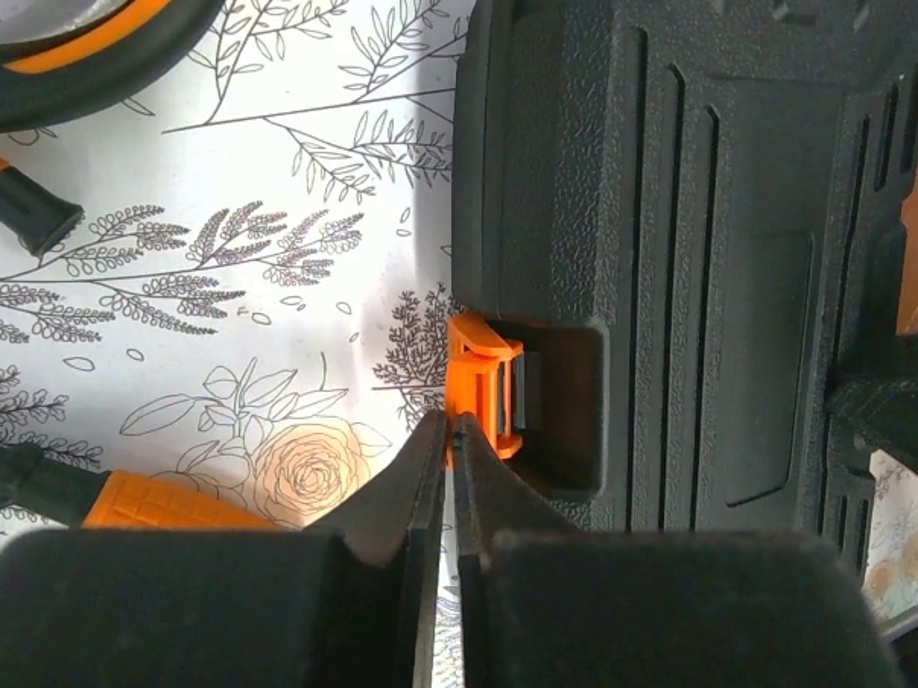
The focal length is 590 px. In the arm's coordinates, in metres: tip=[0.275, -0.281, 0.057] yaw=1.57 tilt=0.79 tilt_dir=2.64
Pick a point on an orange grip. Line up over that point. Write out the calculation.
Orange grip: pixel (134, 501)
Spot straight below the gripper: (384, 382)
Error right in the picture ≈ -0.073 m
Error up in the picture ≈ -0.018 m
Picture right, in the arm's axes = (cos(yaw), sin(yaw)) = (cos(1.57), sin(1.57)) = (0.001, 1.000)
Picture up, in the arm's axes = (-sin(yaw), cos(yaw)) = (-1.000, 0.001)
Move = error right × picture right + error up × picture up = -0.073 × (0.001, 1.000) + (-0.018) × (-1.000, 0.001) = (0.018, -0.073) m
New position = tip + move = (0.275, -0.281) + (0.018, -0.073) = (0.293, -0.354) m
Distance to move = √(0.018² + (-0.073)²) = 0.075 m
Already lined up (within 0.02 m)? 0.075 ≥ 0.02, so no
